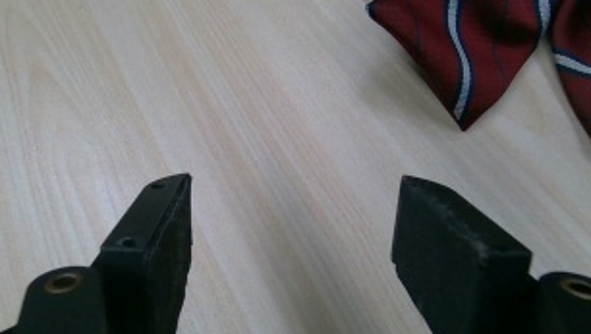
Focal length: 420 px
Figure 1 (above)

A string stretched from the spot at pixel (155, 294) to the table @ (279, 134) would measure 111 millimeters.
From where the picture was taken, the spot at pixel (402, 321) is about 149 millimeters away.
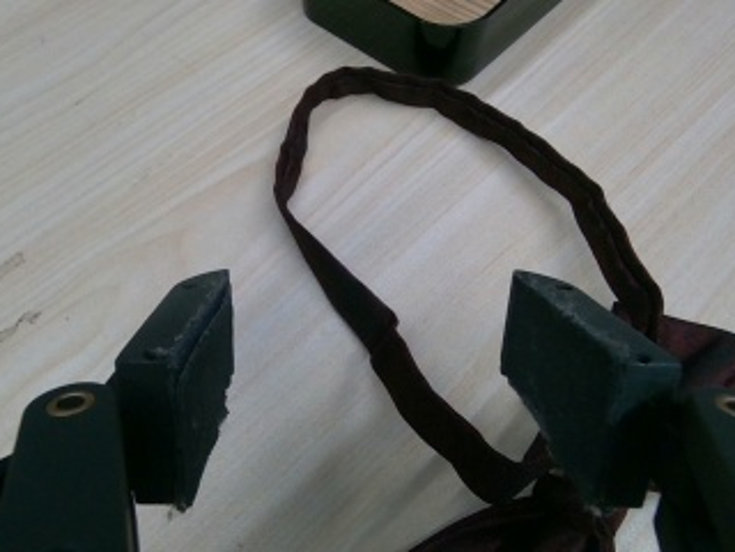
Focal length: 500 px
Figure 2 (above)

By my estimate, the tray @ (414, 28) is 191 millimeters from the camera.
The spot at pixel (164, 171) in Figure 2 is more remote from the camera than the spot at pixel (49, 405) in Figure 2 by 131 millimeters.
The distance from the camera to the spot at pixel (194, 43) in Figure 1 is 190 millimeters.
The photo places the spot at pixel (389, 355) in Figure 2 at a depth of 158 millimeters.
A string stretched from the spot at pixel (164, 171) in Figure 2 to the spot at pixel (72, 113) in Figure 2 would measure 58 millimeters.
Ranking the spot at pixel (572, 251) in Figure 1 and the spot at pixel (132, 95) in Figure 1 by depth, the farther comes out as the spot at pixel (132, 95) in Figure 1.
